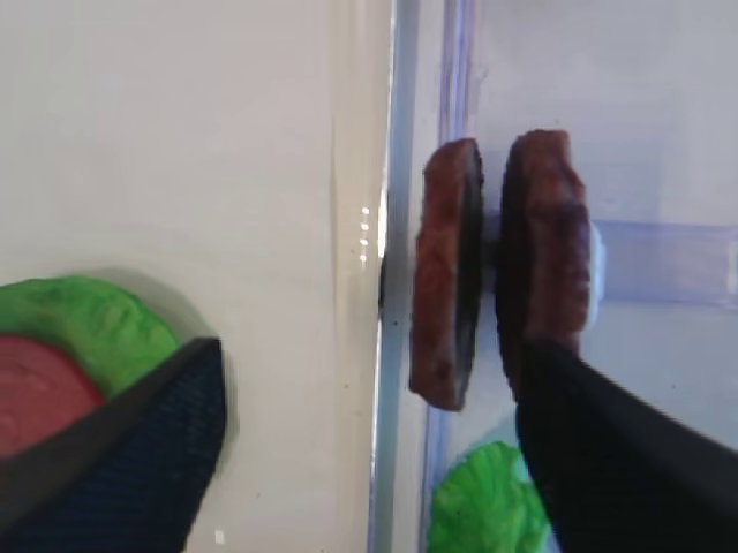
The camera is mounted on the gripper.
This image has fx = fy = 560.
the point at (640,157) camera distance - 23 centimetres
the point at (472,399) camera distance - 25 centimetres
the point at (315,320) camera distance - 25 centimetres
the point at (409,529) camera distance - 26 centimetres
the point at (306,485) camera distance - 26 centimetres
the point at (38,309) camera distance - 24 centimetres
